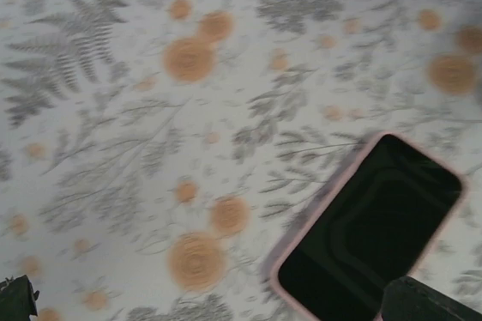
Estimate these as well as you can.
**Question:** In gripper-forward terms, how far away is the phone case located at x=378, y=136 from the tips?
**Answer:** 0.195 m

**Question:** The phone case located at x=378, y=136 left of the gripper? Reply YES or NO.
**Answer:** NO

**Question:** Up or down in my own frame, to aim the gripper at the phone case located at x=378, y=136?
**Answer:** down

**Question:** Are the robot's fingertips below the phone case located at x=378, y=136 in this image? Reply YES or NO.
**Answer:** YES

